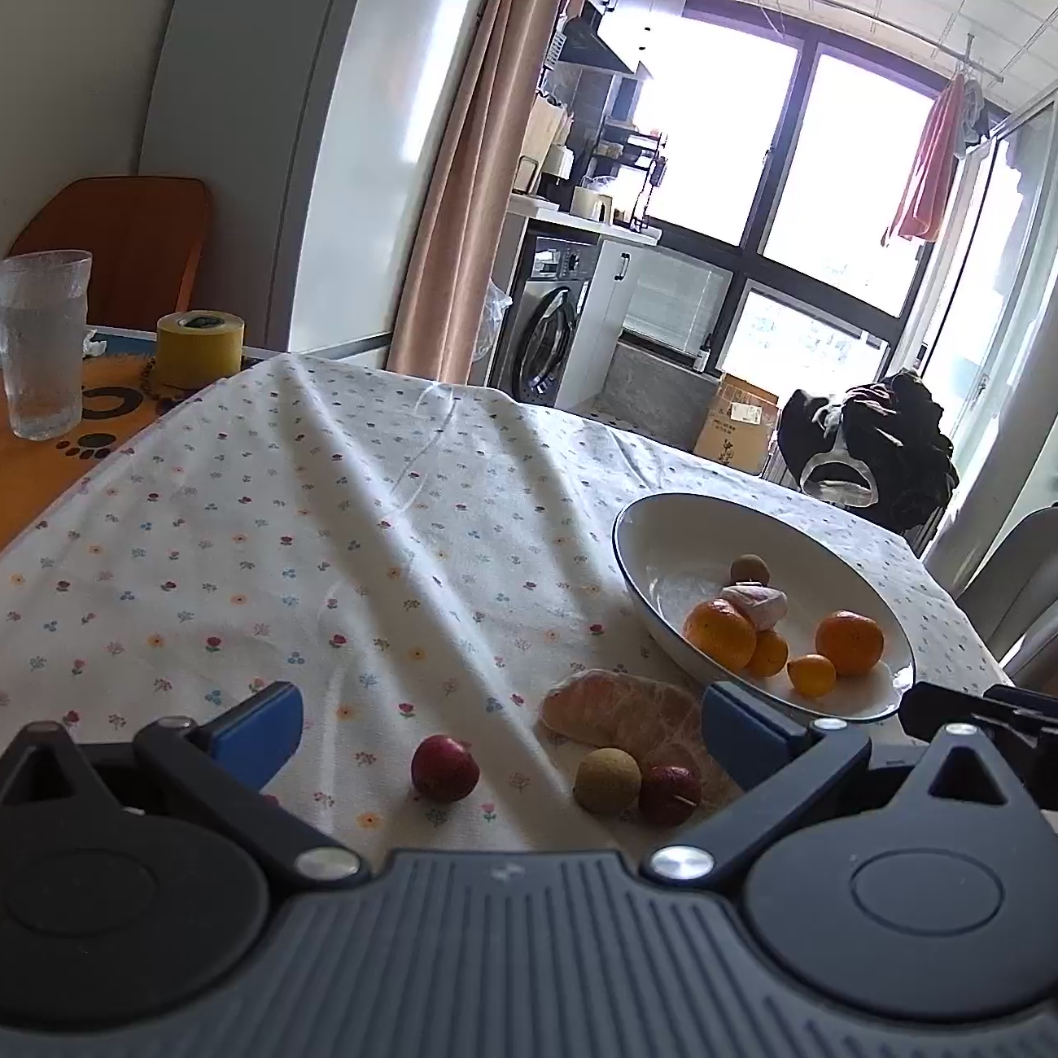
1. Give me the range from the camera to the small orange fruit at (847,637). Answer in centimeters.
31.1cm
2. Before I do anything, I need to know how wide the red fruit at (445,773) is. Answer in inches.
1.0in
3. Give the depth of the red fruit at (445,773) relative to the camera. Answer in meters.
0.203m
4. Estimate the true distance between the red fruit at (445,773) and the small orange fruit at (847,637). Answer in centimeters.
24.8cm
